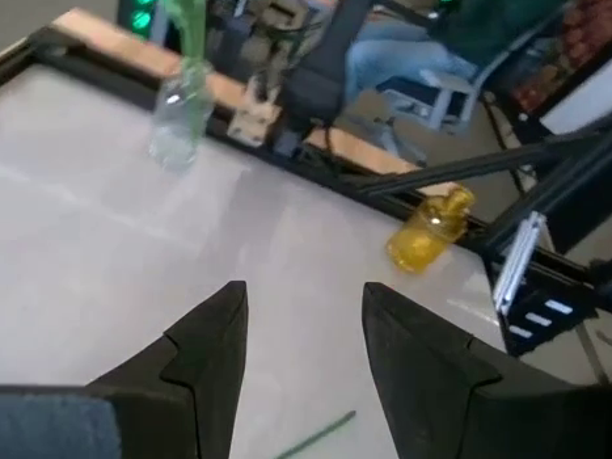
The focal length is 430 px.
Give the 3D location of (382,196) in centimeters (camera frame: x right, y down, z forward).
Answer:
(11.5, -5.1, 66.6)

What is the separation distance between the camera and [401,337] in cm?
8.3

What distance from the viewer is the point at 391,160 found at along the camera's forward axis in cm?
77.7

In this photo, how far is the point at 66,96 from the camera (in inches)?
21.10

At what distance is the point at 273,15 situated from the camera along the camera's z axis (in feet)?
7.927

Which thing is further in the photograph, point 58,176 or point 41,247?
point 58,176

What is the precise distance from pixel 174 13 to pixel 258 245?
266mm

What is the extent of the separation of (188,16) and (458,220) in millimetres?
396

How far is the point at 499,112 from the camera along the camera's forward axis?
3794mm

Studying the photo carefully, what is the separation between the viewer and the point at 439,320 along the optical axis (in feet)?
0.276

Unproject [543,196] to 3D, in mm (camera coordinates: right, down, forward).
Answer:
(335, -47, 628)

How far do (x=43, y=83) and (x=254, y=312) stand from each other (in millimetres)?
416

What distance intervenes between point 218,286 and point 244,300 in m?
0.368

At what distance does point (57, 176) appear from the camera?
17.65 inches

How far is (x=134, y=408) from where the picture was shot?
0.120 ft

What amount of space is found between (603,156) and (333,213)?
35.2 centimetres

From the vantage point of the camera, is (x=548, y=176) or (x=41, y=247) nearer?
(x=41, y=247)

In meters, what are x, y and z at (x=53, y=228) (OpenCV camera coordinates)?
(-0.255, -0.001, 0.406)

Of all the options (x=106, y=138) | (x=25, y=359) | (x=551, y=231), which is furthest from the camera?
(x=551, y=231)

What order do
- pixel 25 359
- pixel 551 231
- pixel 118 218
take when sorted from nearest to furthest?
pixel 25 359
pixel 118 218
pixel 551 231

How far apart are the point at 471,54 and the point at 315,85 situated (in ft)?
5.410

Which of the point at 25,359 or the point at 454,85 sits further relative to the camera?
the point at 454,85

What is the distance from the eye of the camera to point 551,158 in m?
0.585
